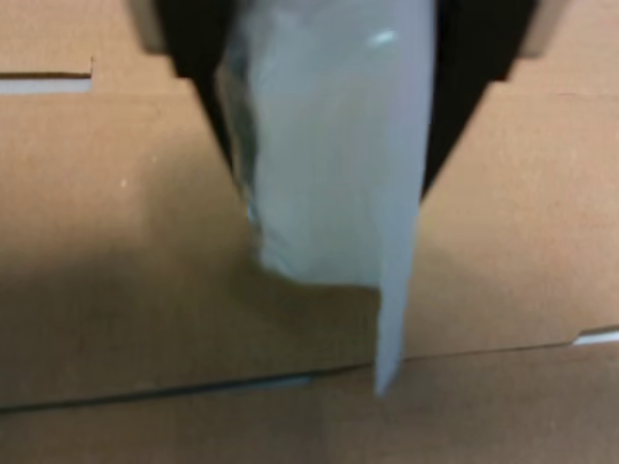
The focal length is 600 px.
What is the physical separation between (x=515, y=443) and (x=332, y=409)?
0.104ft

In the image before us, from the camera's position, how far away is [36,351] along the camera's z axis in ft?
0.33

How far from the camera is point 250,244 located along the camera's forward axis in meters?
0.12

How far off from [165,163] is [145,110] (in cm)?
1.8

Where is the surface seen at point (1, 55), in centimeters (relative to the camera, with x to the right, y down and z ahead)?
(-7.5, -4.3, 14.6)

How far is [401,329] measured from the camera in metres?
0.11

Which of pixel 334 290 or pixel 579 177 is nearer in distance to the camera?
pixel 334 290

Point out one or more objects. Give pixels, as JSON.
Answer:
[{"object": "cotton packet", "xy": [335, 213]}]

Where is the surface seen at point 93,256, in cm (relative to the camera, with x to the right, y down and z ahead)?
(-4.1, 0.5, 11.4)

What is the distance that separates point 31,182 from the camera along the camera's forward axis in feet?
0.40

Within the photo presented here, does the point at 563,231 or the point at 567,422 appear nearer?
the point at 567,422

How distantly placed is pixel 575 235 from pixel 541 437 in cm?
5.2

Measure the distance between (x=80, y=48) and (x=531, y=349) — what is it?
0.13m

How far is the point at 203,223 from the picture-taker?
123mm

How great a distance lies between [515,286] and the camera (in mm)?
125

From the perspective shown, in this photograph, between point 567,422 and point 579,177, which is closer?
point 567,422

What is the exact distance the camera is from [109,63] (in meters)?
0.15

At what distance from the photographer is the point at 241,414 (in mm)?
99
